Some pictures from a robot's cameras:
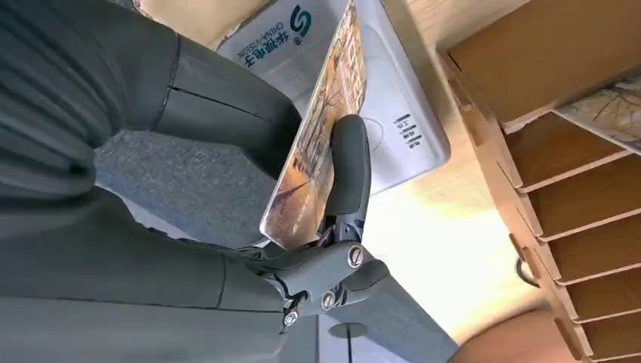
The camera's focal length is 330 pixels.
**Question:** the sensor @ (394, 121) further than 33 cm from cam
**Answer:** No

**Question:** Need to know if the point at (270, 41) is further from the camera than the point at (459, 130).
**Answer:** No

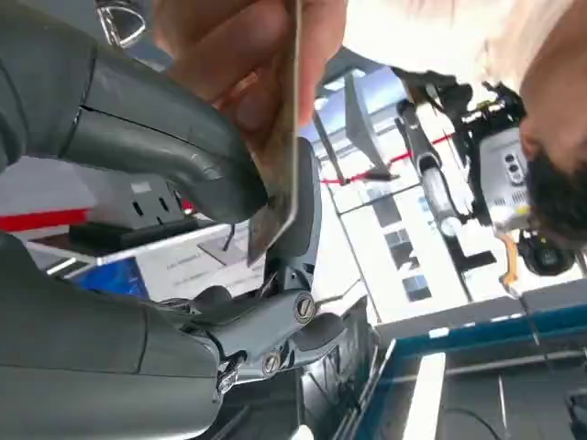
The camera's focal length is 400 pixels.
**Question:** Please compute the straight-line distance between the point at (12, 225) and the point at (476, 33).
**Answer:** 116.7 cm

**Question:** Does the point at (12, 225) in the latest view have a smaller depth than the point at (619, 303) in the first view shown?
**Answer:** No

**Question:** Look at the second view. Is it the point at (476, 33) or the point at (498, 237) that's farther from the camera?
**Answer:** The point at (498, 237)

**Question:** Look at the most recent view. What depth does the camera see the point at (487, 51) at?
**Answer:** 58.6 cm

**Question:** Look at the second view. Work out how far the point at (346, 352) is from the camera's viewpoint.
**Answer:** 326.2 cm

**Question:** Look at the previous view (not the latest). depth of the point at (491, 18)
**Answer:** 16.1 cm

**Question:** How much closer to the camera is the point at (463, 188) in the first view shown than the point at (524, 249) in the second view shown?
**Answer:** 158.3 cm

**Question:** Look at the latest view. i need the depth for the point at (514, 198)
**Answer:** 163.9 cm

